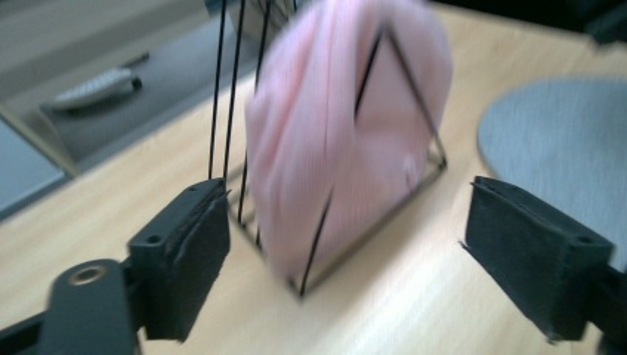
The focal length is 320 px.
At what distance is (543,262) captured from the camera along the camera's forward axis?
69 millimetres

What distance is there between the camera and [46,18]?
0.988 metres

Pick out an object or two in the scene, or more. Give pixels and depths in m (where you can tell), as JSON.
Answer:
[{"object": "rack", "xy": [231, 111]}, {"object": "pink hat", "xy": [333, 126], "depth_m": 0.154}]

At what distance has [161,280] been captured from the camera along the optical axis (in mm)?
65

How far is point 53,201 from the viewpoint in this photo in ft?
1.215

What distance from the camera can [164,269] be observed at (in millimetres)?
65

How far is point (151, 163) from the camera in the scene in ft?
1.276

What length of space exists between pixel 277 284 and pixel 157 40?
1.285 m

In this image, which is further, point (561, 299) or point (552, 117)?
point (552, 117)

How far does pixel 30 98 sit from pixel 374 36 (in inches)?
52.83

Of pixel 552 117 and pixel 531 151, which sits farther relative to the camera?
pixel 552 117

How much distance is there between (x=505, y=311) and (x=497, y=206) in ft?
0.628

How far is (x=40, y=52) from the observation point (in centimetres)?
101.9

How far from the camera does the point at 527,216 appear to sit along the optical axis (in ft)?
0.240

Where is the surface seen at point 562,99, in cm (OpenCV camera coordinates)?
(27.5, -8.6, 35.2)

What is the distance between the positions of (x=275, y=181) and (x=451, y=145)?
230 millimetres

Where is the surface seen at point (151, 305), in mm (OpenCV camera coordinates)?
(-34, 27, 68)

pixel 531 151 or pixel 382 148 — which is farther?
pixel 531 151
